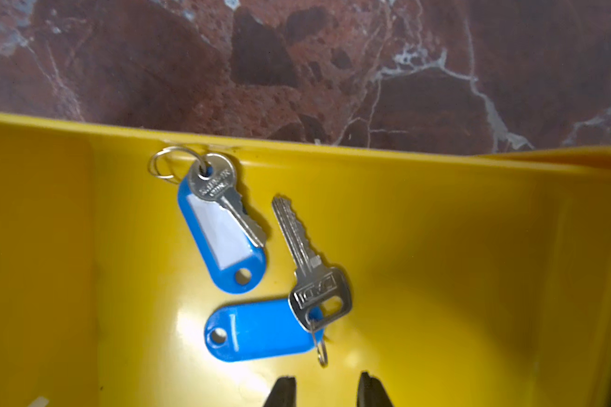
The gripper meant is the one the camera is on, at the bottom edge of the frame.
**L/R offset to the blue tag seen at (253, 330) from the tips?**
left: 3.0 cm

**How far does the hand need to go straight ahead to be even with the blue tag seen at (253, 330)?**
3.2 cm

